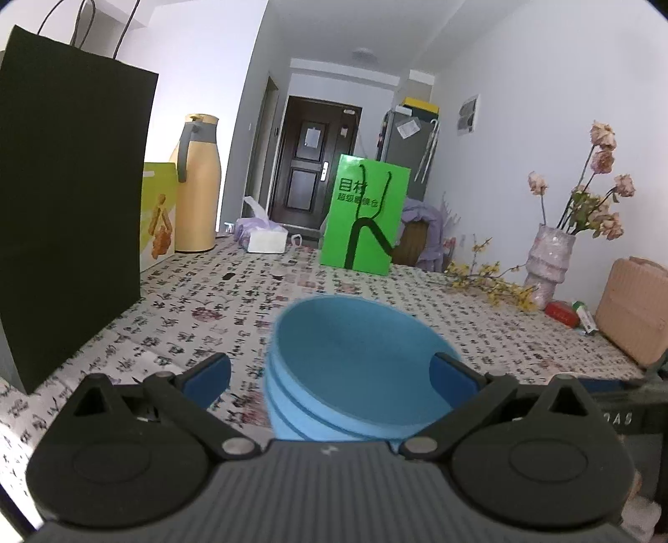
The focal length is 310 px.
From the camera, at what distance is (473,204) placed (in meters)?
2.19

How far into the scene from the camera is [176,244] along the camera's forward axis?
0.67 metres

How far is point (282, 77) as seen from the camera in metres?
3.99

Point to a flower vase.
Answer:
(547, 262)

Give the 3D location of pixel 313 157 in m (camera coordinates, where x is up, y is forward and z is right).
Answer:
(2.052, 5.023, -0.295)

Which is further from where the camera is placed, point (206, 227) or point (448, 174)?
point (448, 174)

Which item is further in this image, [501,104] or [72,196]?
[501,104]

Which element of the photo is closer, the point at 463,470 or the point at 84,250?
the point at 463,470

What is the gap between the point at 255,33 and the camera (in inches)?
92.65

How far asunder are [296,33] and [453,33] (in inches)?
80.00

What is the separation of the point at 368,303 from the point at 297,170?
5179 millimetres

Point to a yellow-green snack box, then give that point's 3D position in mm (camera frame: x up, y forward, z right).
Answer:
[156, 221], at (114, 547, -347)

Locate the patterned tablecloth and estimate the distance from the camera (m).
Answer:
(208, 309), 0.460 m

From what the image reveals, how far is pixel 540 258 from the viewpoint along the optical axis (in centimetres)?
78.7

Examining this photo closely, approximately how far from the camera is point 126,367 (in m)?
0.29

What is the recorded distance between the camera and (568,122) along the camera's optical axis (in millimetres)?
1081

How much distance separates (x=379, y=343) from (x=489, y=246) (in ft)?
6.21

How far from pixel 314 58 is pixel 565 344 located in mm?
5035

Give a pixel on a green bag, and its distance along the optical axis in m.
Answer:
(363, 221), 0.777 m

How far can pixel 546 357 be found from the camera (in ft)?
1.66

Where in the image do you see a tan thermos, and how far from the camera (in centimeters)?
[196,188], 64.3 centimeters

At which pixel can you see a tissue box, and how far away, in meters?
(267, 240), 0.790 meters

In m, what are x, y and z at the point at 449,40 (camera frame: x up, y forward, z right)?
(2.477, 2.381, 1.233)
